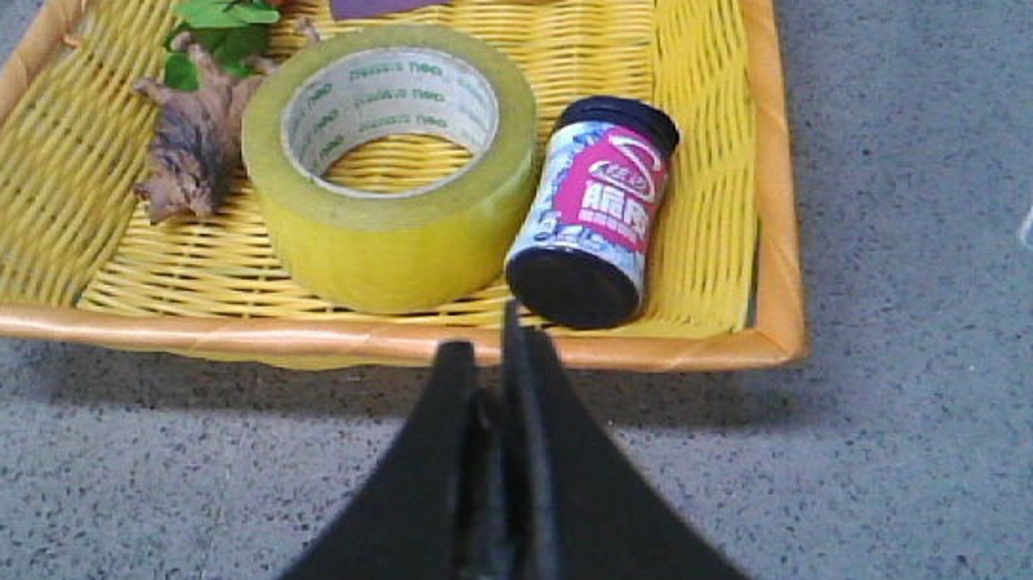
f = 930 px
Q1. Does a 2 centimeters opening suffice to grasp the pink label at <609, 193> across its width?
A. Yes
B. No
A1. B

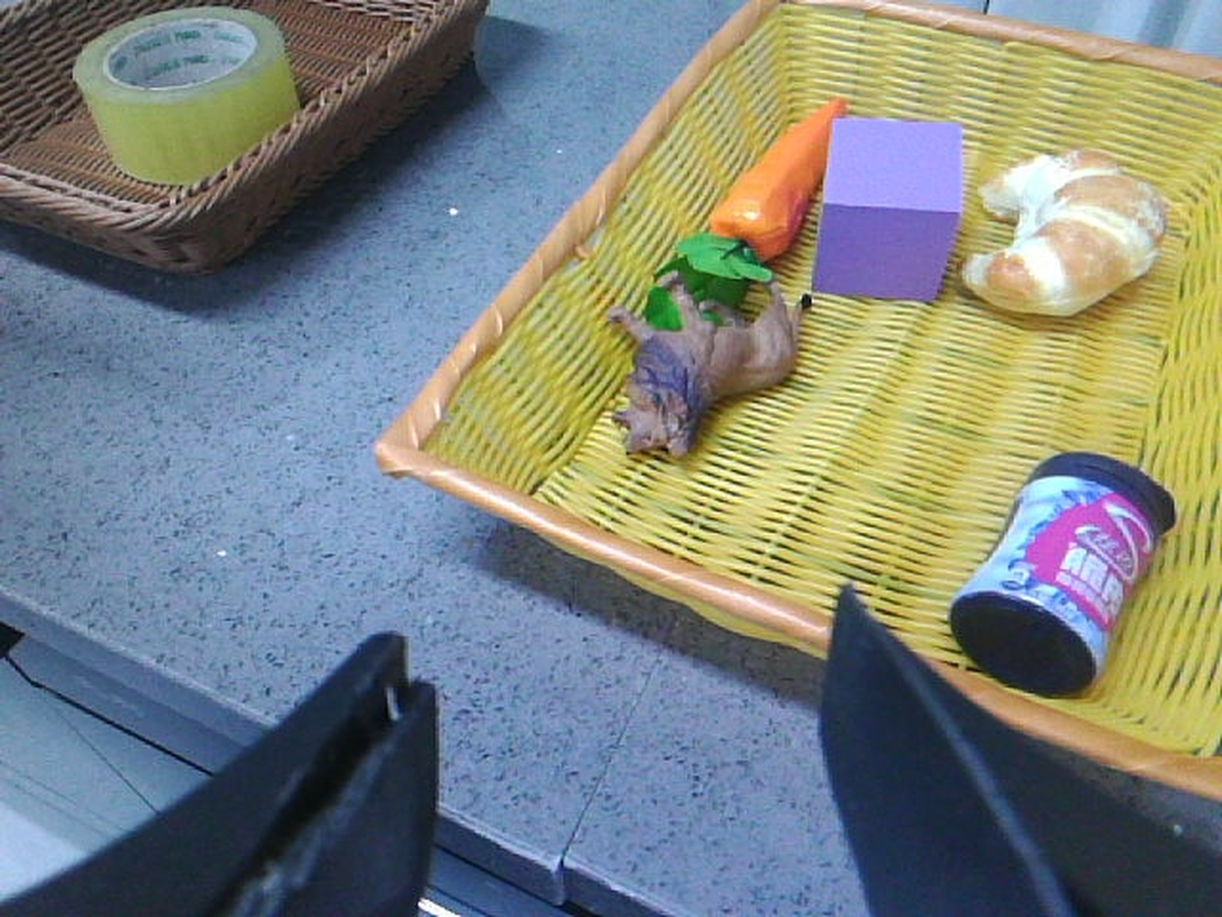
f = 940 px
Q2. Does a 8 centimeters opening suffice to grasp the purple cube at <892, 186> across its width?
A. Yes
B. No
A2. A

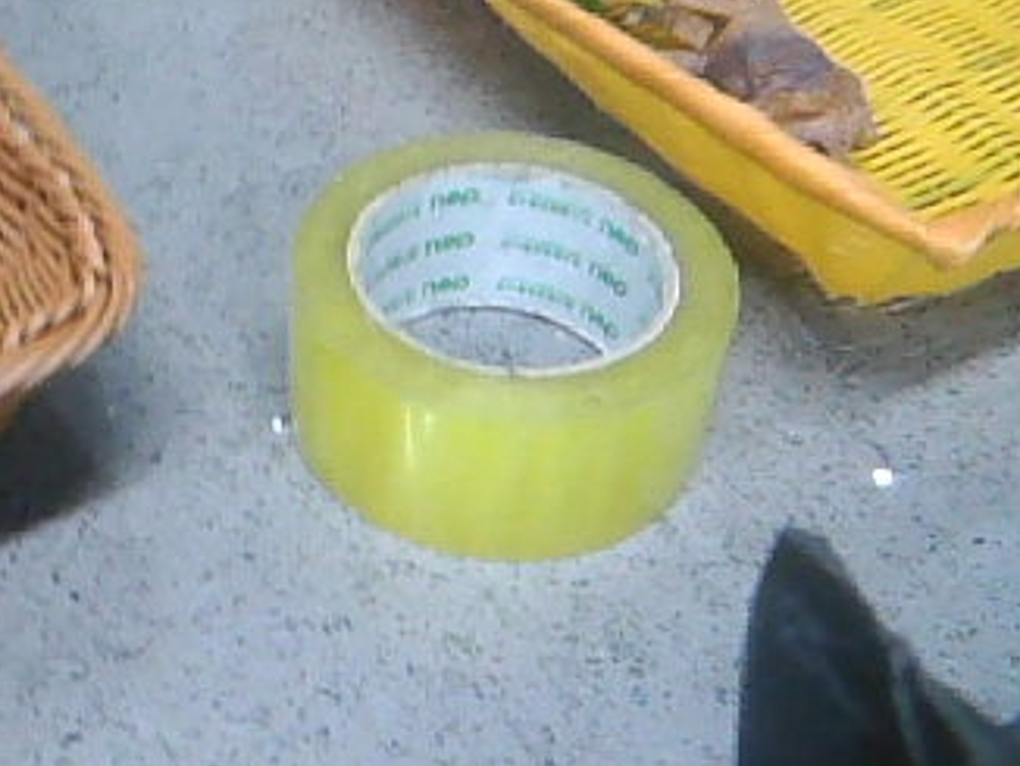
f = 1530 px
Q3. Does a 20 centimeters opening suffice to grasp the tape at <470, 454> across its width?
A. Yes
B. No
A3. A

